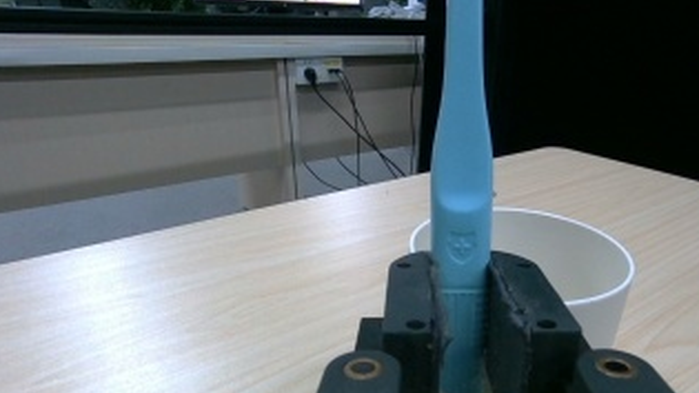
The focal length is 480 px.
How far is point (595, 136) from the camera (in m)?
1.104
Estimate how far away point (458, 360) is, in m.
0.093
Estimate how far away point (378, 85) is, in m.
1.631
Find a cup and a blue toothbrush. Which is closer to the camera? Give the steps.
Cup: at (582, 260), depth ≈ 18.6 cm
Blue toothbrush: at (462, 152), depth ≈ 8.3 cm
Compare the depths: 8.3 < 18.6
Answer: blue toothbrush
